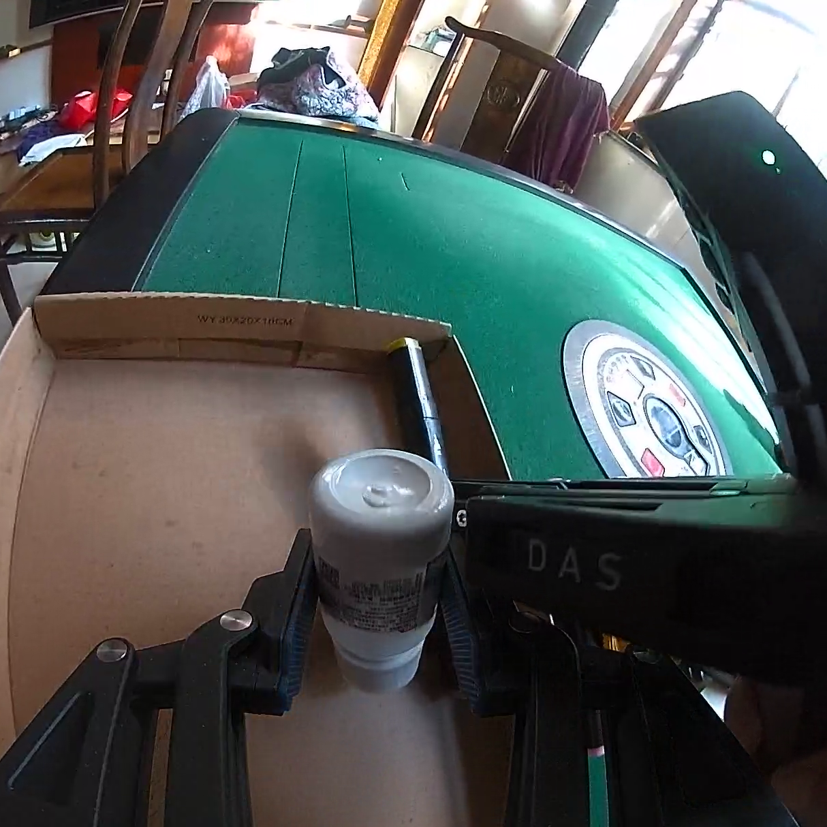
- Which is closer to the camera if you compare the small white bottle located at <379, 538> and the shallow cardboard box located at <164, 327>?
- The small white bottle
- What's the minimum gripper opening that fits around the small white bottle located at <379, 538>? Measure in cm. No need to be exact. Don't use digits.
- Three centimetres
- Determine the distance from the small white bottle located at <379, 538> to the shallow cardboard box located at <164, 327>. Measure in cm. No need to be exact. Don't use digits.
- Fourteen centimetres
